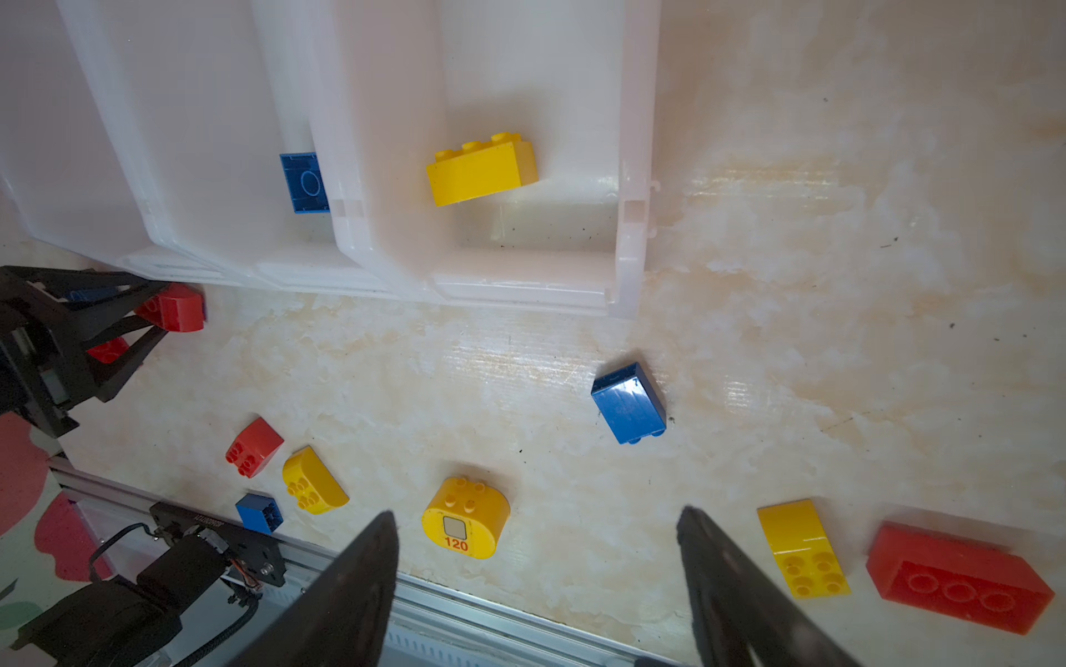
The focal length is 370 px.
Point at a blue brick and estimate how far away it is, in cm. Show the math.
Pixel: (623, 392)
Edges: (612, 372), (645, 436)
Span in pixels = sqrt((645 - 612)^2 + (436 - 372)^2) = 72 px
Actual span ≈ 4.2 cm
Depth = focal length * actual span / span in pixels = 370 * 4.2 / 72 = 21.6 cm
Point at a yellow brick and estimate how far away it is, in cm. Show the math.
Pixel: (801, 547)
Edges: (777, 563), (828, 541)
Span in pixels = sqrt((828 - 777)^2 + (563 - 541)^2) = 56 px
Actual span ≈ 3.1 cm
Depth = focal length * actual span / span in pixels = 370 * 3.1 / 56 = 20.5 cm
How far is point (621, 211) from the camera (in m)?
0.13
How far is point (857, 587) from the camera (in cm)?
24.3
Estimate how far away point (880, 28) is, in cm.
15.0
